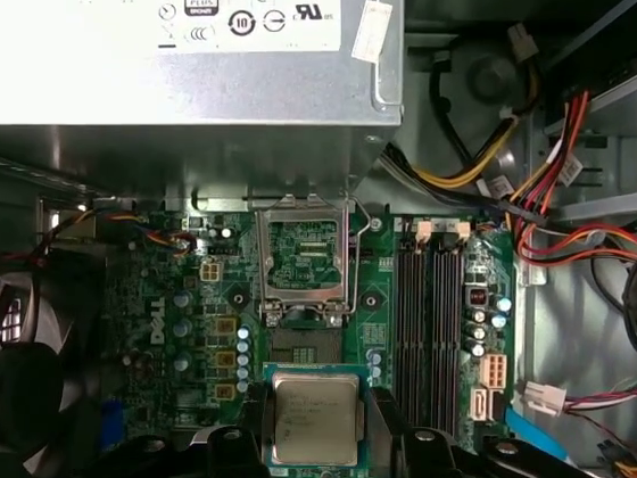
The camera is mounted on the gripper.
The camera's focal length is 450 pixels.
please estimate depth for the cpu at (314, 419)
About 6.2 in from the camera.
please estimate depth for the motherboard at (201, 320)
About 9.9 in from the camera.
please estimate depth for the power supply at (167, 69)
About 4.5 in from the camera.
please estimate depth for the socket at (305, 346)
About 9.9 in from the camera.
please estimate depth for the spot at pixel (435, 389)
About 9.8 in from the camera.
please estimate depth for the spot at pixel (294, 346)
About 9.9 in from the camera.
